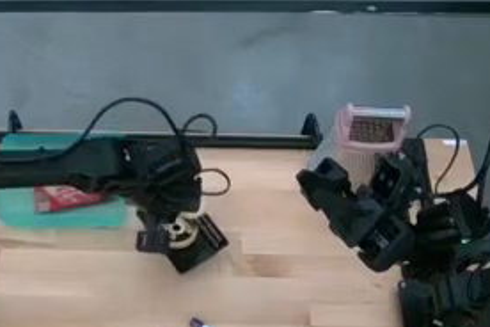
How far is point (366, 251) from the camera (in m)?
0.660
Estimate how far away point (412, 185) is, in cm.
65.0
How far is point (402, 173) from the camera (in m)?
0.655
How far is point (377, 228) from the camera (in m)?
0.640
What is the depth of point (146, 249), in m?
0.913
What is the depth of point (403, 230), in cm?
60.8
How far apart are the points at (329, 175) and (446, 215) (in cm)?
14.4
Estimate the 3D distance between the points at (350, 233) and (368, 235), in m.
0.020
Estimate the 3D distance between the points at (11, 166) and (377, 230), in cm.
45.0
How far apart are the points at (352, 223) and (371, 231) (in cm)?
2.5
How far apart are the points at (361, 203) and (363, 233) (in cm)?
3.5
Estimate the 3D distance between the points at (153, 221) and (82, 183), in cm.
18.8
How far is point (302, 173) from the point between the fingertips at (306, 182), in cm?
2.4
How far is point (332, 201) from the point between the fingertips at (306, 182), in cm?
3.9
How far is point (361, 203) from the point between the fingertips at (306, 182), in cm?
6.7
